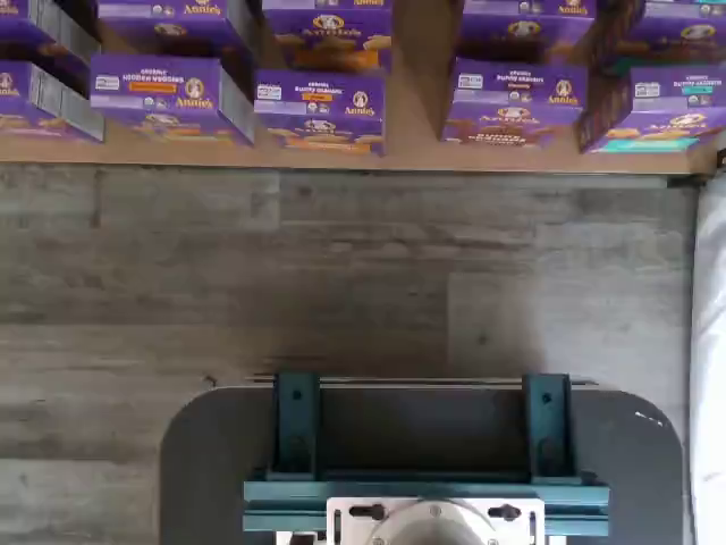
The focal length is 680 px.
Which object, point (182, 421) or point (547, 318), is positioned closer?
point (182, 421)

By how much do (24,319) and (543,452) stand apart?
784 mm

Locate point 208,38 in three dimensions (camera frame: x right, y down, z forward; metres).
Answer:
(-0.189, -0.284, 0.793)

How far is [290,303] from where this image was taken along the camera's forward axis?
1.005m

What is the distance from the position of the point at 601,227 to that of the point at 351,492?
1.916ft

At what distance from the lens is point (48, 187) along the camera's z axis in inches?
39.98

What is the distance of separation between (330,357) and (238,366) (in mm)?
136

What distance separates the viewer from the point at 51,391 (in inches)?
40.09

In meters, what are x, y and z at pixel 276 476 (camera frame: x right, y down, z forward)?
(-0.086, 0.170, 0.610)

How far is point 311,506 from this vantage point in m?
0.612

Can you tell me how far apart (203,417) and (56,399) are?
0.460 metres

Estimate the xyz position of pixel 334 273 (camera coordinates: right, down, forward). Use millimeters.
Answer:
(-57, -18, 1003)

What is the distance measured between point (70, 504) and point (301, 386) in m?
0.576

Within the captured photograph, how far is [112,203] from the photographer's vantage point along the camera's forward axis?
1.012 metres

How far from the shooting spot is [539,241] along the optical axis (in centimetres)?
99.3

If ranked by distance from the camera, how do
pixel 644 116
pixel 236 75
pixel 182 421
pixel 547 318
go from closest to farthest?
pixel 182 421 < pixel 644 116 < pixel 236 75 < pixel 547 318

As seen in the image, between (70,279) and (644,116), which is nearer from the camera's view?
(644,116)

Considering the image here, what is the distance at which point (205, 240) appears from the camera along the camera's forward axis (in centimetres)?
100.9

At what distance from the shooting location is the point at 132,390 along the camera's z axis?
3.326ft

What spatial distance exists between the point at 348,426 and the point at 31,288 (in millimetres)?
605

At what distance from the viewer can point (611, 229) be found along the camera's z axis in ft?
3.246

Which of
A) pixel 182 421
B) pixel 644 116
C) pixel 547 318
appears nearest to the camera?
pixel 182 421
